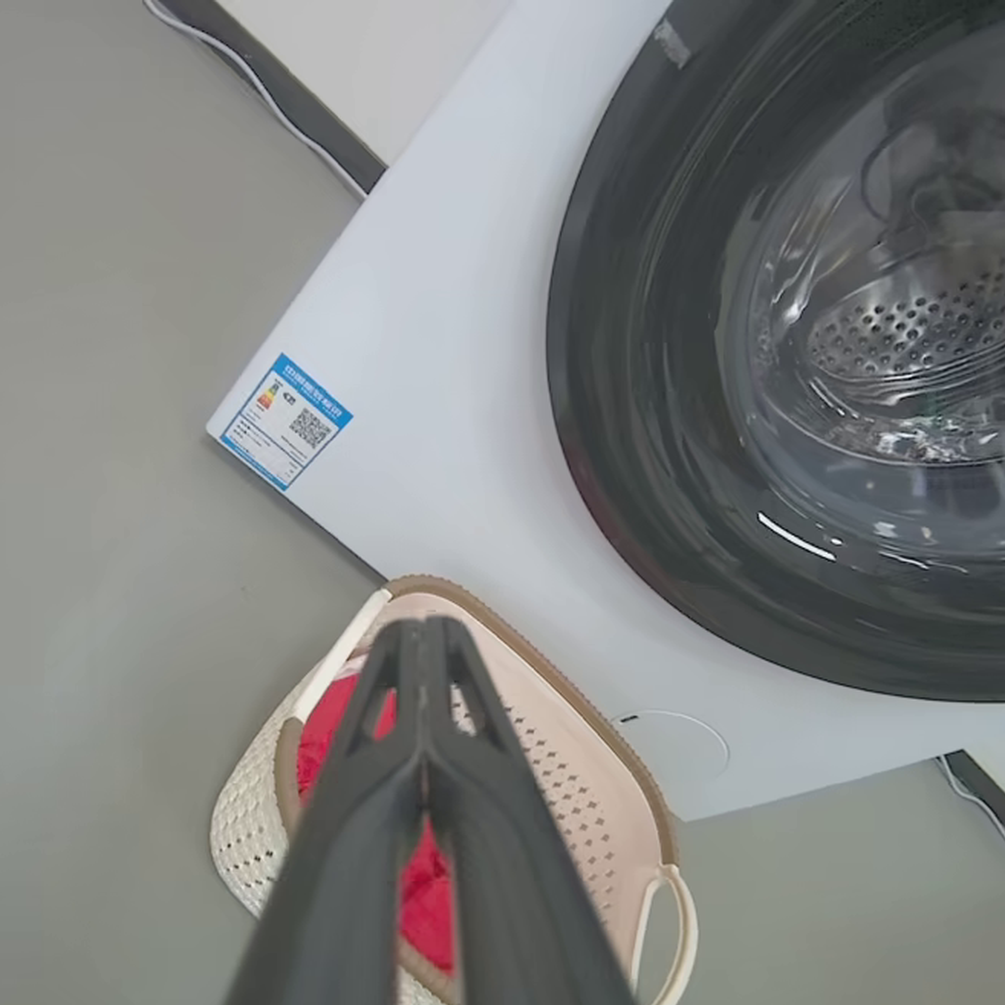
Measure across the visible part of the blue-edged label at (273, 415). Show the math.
Actual size ≈ 7.1 cm
Opposite edges: (250, 395), (317, 453)
Size in the image = √((317 - 250)² + (453 - 395)²) = 89 px
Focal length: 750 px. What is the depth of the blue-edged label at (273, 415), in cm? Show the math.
Depth = focal length × actual size / size in the image = 750 × 7.1 / 89 = 59.8 cm
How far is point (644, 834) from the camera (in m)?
0.54
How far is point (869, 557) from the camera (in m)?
0.51
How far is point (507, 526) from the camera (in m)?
0.60
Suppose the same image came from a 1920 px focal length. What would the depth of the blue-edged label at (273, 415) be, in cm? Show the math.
Depth = focal length × actual size / size in the image = 1920 × 7.1 / 89 = 153.2 cm
